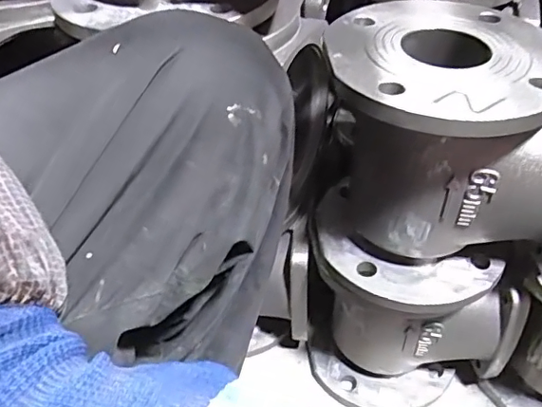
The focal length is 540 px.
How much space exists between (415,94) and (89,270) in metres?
0.218

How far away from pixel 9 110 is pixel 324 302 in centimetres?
38.4

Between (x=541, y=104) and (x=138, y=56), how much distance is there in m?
0.238

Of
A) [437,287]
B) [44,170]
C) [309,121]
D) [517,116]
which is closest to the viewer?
[44,170]

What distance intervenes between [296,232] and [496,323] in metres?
0.213

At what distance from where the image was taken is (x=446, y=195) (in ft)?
1.298

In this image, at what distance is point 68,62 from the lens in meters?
0.284

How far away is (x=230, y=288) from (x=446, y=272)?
20.4 centimetres

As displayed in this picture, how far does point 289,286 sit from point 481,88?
0.280 m

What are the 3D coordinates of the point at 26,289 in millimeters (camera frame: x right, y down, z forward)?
(-90, 32, 206)

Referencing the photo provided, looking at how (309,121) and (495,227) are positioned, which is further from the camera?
(309,121)

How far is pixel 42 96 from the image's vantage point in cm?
27.9

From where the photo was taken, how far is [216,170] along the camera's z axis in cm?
27.9

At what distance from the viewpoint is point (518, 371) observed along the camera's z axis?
579 mm

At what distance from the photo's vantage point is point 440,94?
1.100 ft

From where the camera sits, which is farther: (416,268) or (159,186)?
(416,268)

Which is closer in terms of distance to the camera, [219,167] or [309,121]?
[219,167]

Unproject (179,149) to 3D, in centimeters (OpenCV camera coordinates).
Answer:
(-4.5, -2.7, 27.2)

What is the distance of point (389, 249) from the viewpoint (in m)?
0.451

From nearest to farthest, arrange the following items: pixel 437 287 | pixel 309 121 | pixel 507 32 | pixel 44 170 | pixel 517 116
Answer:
pixel 44 170
pixel 517 116
pixel 507 32
pixel 437 287
pixel 309 121

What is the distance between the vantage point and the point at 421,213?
41.1cm

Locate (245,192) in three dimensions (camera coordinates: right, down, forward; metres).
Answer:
(-0.013, -0.006, 0.280)

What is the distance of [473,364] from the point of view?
573 mm
